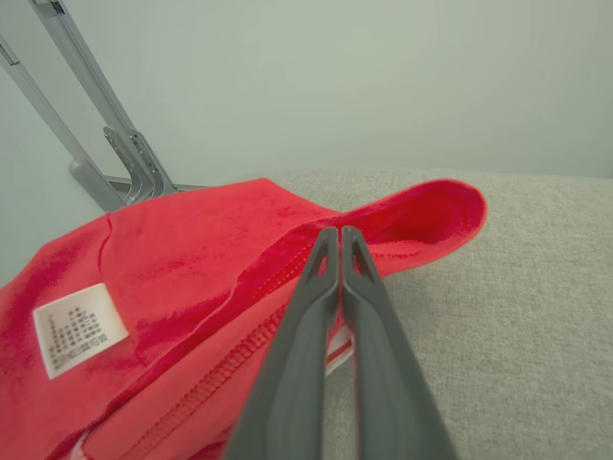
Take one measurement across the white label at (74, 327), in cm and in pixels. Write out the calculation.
Physical size ≈ 3.0 cm
Edge pixels: (61, 298), (89, 358)
Size in pixels = sqrt((89 - 61)^2 + (358 - 298)^2) = 66 px
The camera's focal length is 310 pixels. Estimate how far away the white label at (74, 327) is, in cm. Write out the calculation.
Distance = focal length * physical size / size in pixels = 310 * 3.0 / 66 = 14.1 cm
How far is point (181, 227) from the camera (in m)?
0.168
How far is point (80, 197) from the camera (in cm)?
61.3
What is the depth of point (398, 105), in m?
0.515
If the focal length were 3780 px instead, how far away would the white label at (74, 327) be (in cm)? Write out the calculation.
Distance = focal length * physical size / size in pixels = 3780 * 3.0 / 66 = 171.8 cm
